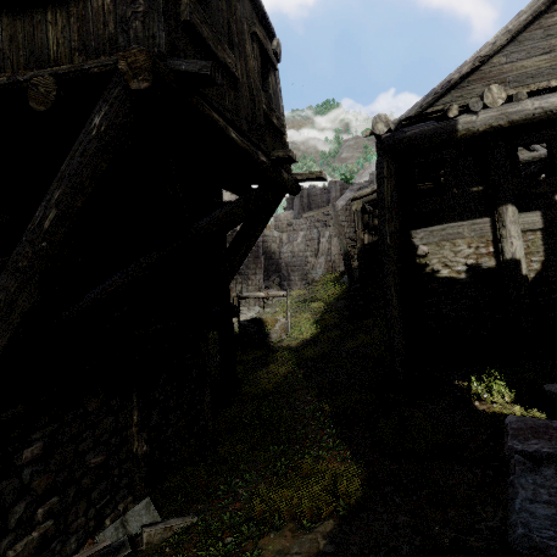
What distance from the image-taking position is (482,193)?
9.44 metres

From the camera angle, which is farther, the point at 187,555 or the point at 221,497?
the point at 221,497

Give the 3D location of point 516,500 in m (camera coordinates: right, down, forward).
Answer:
(1.73, 1.59, 2.95)

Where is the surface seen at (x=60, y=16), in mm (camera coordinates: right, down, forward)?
(-1899, -2292, 3247)

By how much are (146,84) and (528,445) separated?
15.3ft

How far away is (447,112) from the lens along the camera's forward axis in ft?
25.5

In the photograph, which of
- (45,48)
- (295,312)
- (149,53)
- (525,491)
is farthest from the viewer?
(295,312)

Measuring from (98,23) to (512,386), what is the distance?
7.78m

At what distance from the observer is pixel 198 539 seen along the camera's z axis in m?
5.02

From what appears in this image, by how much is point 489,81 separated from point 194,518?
36.3 ft

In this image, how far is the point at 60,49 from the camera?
10.7ft

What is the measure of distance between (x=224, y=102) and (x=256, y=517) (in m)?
5.19

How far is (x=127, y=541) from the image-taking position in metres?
4.91

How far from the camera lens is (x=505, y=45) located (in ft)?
29.8

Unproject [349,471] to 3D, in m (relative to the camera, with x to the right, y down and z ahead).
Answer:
(1.03, 2.77, 5.89)

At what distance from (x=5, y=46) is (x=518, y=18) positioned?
1063cm

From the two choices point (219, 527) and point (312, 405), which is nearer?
point (219, 527)

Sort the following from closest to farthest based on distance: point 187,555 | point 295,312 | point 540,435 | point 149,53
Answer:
point 149,53 < point 540,435 < point 187,555 < point 295,312

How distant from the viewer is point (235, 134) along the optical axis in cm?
447

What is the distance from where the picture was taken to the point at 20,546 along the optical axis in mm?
4089

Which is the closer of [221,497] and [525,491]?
[525,491]

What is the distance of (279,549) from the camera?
15.3ft

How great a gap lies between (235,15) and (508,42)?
7.66 metres
